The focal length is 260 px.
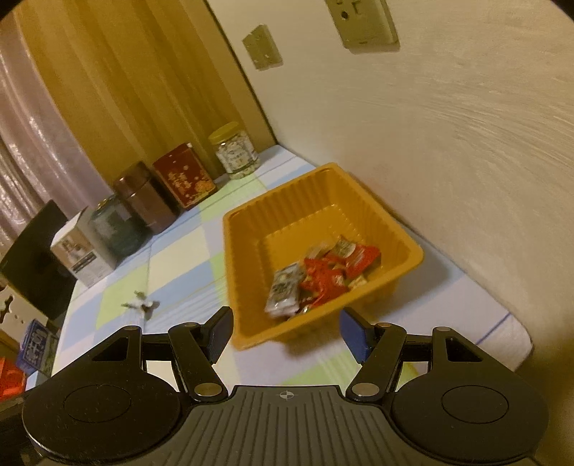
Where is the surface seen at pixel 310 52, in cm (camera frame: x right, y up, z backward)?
(3.5, 27.4, -30.2)

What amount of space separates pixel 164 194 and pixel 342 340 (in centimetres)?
61.6

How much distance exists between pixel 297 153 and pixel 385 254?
44.9 centimetres

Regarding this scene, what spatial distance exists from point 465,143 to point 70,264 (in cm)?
89.4

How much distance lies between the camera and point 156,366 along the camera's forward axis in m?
0.360

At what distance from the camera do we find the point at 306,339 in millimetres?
300

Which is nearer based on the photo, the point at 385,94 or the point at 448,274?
the point at 385,94

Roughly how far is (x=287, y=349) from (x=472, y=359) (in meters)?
0.257

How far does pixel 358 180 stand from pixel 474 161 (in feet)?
0.837

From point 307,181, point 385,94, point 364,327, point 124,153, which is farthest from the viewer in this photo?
point 124,153

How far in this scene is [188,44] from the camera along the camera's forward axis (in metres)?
0.533

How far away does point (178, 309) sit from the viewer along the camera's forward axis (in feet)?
1.427

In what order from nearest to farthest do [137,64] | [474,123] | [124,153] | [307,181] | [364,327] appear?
1. [364,327]
2. [474,123]
3. [307,181]
4. [137,64]
5. [124,153]

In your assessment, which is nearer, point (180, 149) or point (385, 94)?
point (385, 94)

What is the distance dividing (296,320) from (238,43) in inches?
25.62

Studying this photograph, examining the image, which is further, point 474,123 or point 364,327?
point 474,123

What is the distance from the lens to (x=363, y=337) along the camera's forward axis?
96 millimetres

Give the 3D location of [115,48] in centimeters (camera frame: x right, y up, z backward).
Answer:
(-45.3, 53.5, -45.5)

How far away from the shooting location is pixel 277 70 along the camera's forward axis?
17.42 inches

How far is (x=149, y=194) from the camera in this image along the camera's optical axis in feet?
2.087

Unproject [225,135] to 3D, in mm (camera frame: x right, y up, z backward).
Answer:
(-152, 289, -634)

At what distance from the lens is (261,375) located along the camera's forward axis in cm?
28.9

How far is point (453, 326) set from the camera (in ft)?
0.762
